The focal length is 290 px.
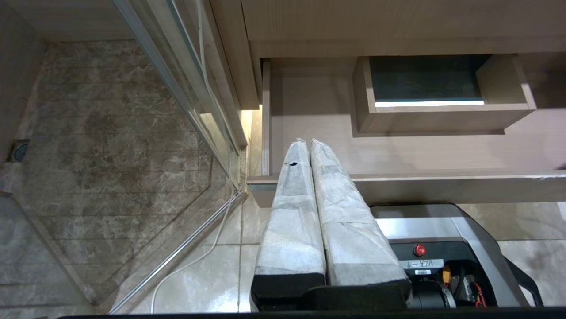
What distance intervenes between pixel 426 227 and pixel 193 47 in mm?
659

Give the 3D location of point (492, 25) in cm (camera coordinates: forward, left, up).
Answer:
(56.2, -43.5, 28.7)

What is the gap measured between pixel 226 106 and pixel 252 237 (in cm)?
42.5

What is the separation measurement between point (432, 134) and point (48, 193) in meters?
1.238

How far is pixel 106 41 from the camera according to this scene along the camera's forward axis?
1.181m

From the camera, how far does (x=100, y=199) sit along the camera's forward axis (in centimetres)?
94.5

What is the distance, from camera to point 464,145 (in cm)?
75.0

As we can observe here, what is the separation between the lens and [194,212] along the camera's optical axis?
0.923 meters

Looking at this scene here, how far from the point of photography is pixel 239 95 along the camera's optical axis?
2.575 ft

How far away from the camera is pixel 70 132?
3.420 ft

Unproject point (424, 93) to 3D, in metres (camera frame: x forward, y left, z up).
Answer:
(0.838, -0.437, 0.219)

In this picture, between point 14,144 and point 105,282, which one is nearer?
point 105,282

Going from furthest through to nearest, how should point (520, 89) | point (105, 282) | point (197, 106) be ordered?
point (105, 282), point (520, 89), point (197, 106)

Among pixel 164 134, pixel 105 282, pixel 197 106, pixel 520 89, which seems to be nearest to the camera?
pixel 197 106

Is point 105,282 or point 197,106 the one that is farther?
point 105,282

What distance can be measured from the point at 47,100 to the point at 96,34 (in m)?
0.334

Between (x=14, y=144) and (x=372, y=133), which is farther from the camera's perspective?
(x=14, y=144)

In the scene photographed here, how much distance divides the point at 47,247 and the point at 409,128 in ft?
3.808

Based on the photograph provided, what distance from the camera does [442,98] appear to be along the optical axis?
82.4 cm

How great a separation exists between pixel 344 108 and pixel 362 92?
8.7cm

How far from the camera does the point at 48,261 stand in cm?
89.5

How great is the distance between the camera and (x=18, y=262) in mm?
899

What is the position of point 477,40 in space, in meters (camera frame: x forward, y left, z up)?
(0.603, -0.434, 0.273)
